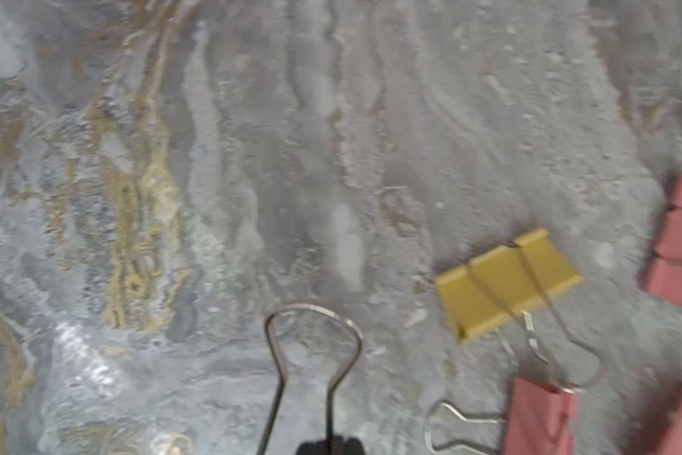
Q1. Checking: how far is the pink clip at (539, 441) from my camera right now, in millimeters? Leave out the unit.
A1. 179

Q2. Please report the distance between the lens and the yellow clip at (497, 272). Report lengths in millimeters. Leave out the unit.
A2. 185

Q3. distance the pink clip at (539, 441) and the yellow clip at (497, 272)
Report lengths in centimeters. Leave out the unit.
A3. 6.1

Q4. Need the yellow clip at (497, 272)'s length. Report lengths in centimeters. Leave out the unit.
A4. 5.1

